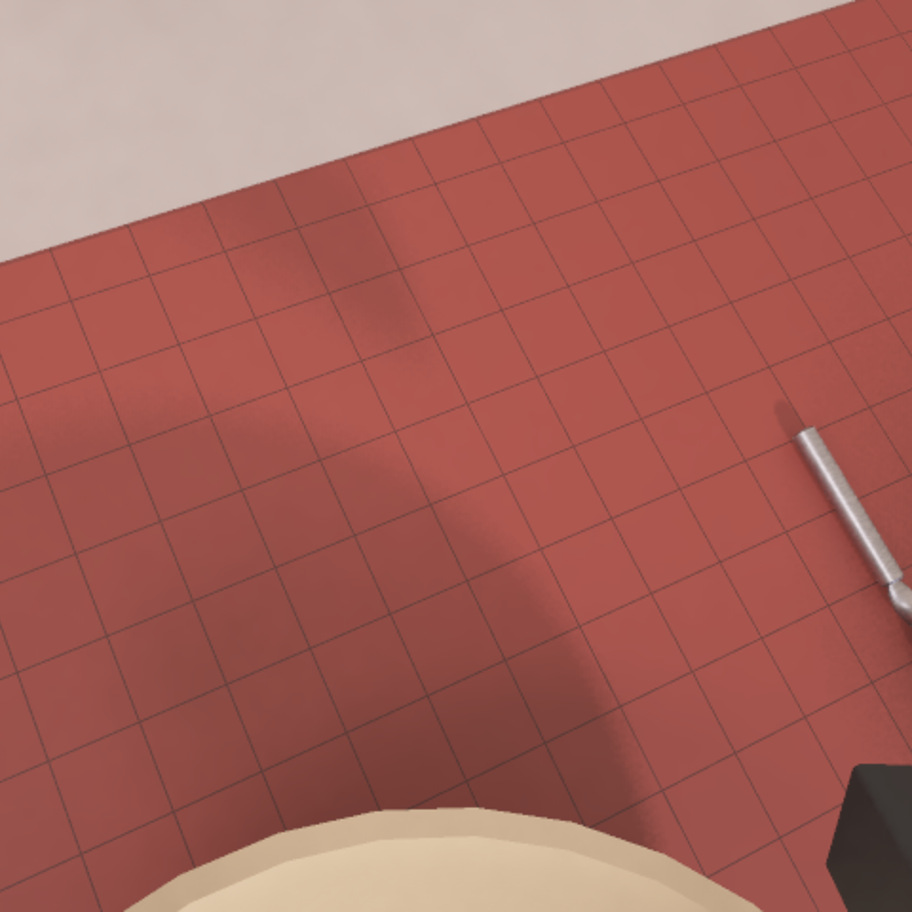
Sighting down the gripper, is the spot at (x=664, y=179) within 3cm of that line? no
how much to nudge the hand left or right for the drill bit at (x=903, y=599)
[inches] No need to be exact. 3in right, roughly.
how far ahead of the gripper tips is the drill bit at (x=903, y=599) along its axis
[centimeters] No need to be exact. About 6cm.
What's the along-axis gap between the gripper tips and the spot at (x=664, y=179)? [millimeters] Approximately 118mm.
